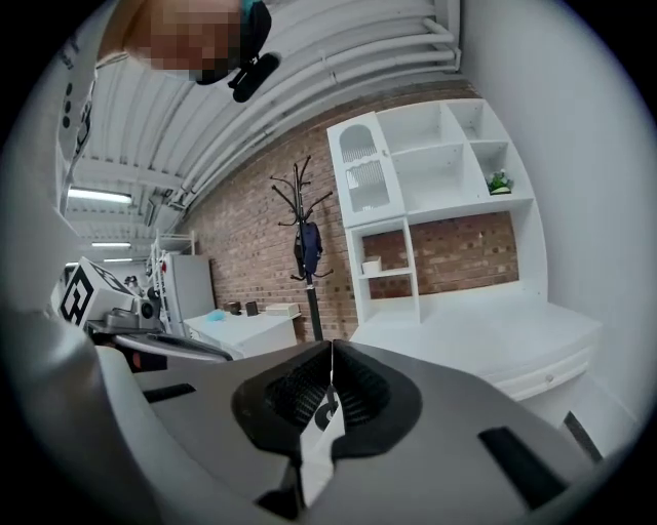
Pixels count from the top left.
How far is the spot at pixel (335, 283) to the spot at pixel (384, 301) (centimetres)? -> 39.5 cm
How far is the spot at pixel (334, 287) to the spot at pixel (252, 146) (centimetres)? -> 183.8 cm
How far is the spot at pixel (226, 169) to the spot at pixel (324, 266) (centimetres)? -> 196.9 cm
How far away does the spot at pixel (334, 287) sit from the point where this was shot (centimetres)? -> 117.2 cm
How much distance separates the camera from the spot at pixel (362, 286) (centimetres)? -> 83.2 cm
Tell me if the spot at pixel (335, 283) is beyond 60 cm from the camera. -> yes
